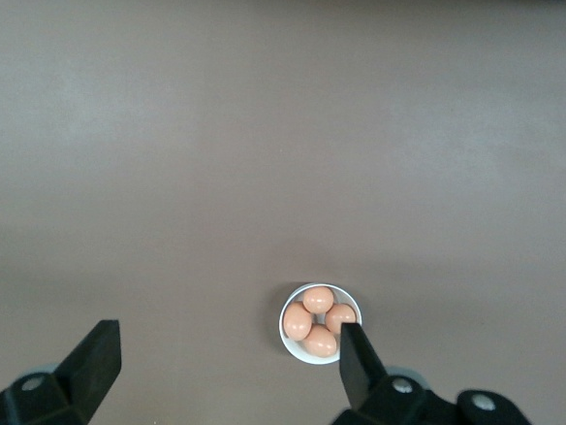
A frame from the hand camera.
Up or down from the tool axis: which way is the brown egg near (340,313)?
Down.

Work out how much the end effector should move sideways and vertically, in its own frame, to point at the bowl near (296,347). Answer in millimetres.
Right 68 millimetres / down 204 millimetres.

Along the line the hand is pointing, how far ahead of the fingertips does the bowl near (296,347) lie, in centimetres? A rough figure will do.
Approximately 35 centimetres.

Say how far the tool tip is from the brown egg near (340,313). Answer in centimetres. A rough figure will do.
Approximately 41 centimetres.

